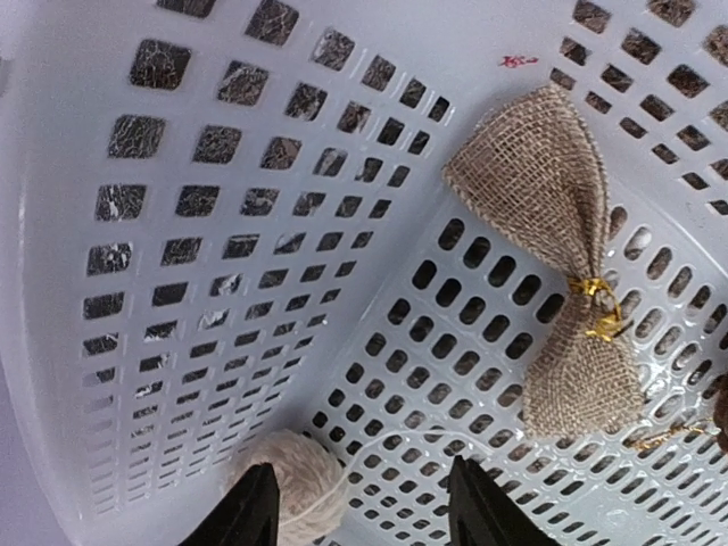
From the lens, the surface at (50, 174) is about 3.9 cm away.
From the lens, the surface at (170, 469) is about 12.1 cm away.
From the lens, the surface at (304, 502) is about 12.5 cm away.
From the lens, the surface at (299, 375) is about 14.2 cm away.
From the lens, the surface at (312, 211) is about 8.4 cm away.
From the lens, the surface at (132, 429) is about 8.9 cm away.
